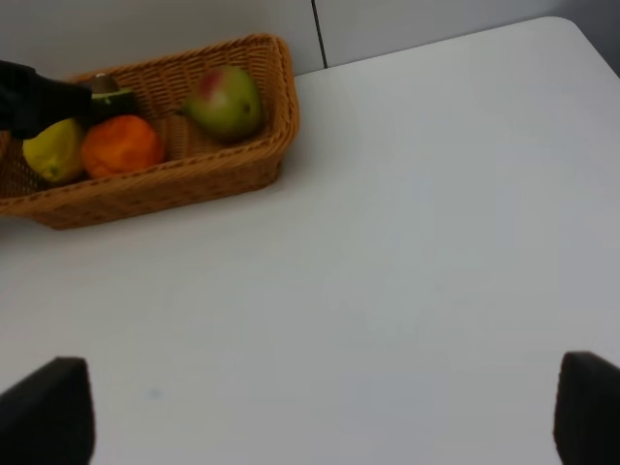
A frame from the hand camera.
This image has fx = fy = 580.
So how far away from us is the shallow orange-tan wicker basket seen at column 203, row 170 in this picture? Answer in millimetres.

494 millimetres

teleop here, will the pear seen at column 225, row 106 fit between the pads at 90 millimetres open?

yep

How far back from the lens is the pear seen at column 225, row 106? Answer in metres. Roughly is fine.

0.55 metres

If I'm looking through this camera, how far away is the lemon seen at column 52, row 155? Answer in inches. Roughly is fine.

22 inches

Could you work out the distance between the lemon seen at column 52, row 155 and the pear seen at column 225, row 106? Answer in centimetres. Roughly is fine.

17 centimetres

